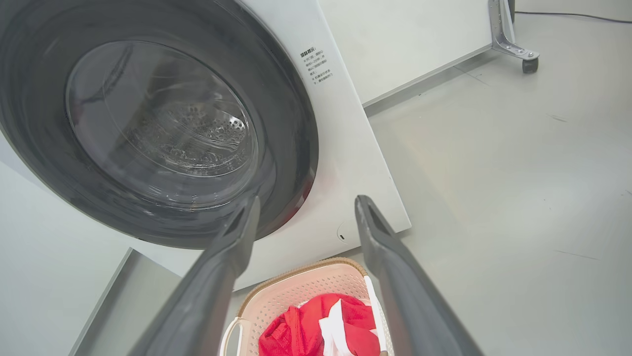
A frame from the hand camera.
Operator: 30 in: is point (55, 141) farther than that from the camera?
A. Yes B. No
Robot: B
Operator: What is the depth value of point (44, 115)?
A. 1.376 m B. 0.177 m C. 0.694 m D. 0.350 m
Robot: D
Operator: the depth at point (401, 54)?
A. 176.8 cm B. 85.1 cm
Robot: B
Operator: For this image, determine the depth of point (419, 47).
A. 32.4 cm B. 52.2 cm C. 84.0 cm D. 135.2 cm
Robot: C
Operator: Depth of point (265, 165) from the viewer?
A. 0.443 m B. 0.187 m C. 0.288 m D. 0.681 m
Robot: A
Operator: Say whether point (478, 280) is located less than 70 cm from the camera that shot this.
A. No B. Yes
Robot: B
